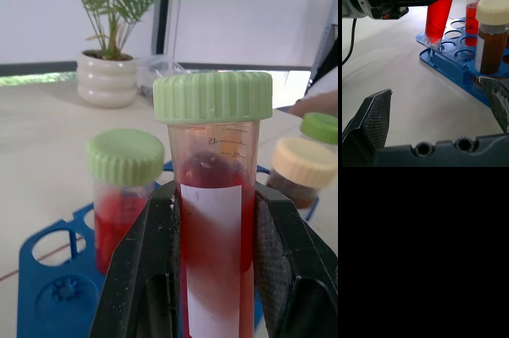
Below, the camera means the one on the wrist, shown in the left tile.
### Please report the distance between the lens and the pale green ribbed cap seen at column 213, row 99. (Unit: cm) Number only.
6.8

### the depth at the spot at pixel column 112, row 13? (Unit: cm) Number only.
44.4

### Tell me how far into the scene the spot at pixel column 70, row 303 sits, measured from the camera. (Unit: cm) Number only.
12.7

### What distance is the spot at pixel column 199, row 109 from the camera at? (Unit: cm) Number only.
6.9

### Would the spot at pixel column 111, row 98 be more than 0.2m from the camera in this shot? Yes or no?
yes

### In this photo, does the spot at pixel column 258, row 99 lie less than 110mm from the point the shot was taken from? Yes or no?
yes

